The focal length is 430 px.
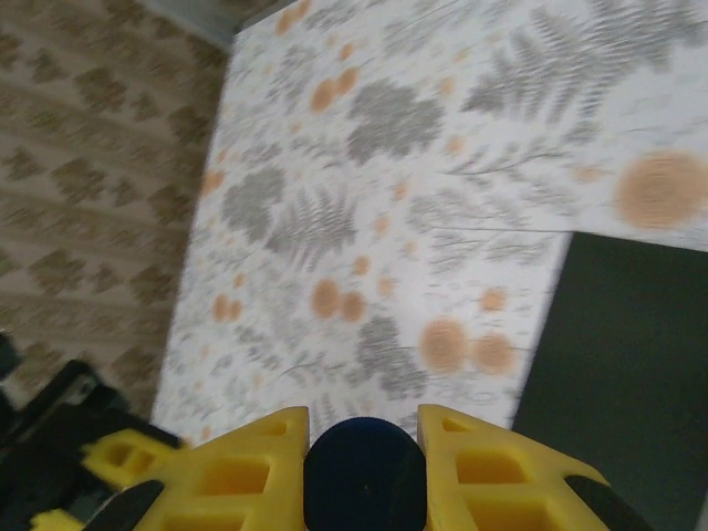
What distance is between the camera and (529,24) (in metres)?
0.326

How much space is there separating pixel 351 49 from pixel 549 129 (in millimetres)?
270

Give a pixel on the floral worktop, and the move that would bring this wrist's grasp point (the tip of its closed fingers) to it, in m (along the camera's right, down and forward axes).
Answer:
(441, 167), offset (0.070, -0.117, 0.268)

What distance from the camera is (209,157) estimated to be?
697mm

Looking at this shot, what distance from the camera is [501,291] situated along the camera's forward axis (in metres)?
0.305

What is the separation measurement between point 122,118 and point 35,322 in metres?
0.334

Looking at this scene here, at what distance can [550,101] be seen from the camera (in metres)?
0.304

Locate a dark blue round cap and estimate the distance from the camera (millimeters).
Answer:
(365, 474), 80 millimeters

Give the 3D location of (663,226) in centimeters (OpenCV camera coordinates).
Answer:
(17.4, -2.2, 24.3)

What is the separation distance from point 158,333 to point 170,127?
354mm

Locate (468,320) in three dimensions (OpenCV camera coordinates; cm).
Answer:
(8.2, 4.1, 32.0)

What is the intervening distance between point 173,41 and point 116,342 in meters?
0.508

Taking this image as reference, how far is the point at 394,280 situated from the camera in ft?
1.240

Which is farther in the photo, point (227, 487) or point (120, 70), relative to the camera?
point (120, 70)

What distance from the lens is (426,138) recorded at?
1.243ft

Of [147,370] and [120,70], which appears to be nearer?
[120,70]

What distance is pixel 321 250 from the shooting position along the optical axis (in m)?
0.455

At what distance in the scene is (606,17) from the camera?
0.285 metres

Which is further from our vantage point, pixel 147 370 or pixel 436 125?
pixel 147 370
